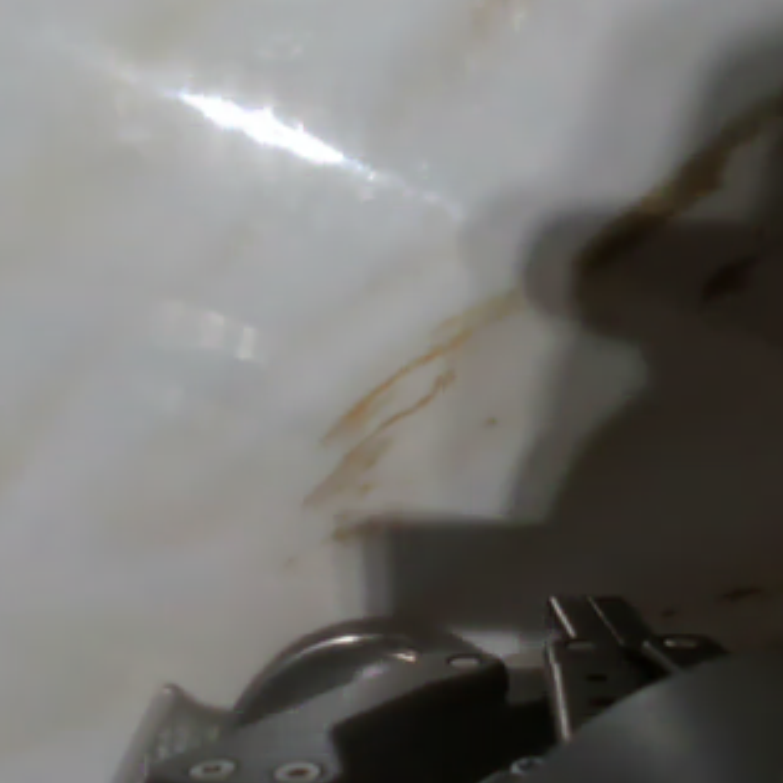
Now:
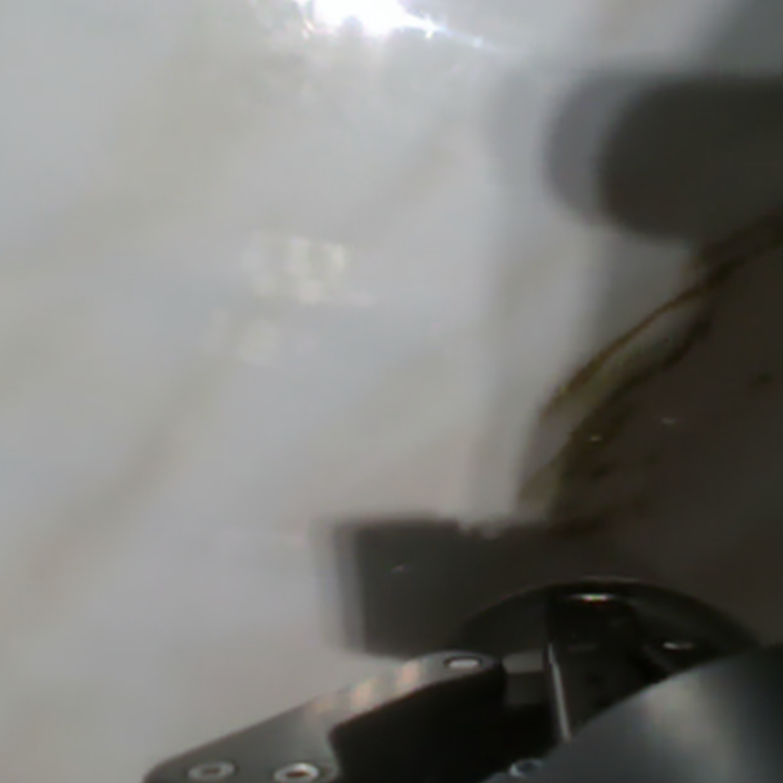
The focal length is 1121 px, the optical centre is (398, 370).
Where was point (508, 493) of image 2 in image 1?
[296, 507]
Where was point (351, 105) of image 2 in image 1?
[180, 192]
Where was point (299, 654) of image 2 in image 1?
[119, 631]
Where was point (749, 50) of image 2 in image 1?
[481, 171]
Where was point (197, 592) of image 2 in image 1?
[38, 576]
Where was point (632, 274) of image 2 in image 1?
[393, 334]
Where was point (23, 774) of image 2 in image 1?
out of view
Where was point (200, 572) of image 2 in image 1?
[41, 559]
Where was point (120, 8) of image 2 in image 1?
[4, 108]
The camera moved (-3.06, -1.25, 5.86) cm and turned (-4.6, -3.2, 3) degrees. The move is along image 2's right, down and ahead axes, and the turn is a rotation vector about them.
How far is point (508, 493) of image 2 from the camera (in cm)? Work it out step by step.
Match in image 1: (296, 507)
Lens distortion: small
Corrected for the turn = (296, 507) rotated by (4.6, 3.2, -3) degrees = (364, 420)
Parallax in x = 364 - 508 = -144 px
Pixels from centre = 364 - 398 = -34 px
Depth = (focal length * move right - pixels from centre * move ahead) / parallax = (1121 * (-3.06) - (-34) * 5.86) / (-144) = (-3430.26 - (-199.24)) / (-144) = -3231.02 / (-144) = 22.4 cm
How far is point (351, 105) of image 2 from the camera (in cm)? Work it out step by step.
Match in image 1: (180, 192)
Lens distortion: small
Corrected for the turn = (180, 192) rotated by (4.6, 3.2, -3) degrees = (230, 111)
Parallax in x = 230 - 351 = -121 px
Pixels from centre = 230 - 398 = -168 px
Depth = (focal length * move right - pixels from centre * move ahead) / parallax = (1121 * (-3.06) - (-168) * 5.86) / (-121) = (-3430.26 - (-984.48)) / (-121) = -2445.78 / (-121) = 20.2 cm
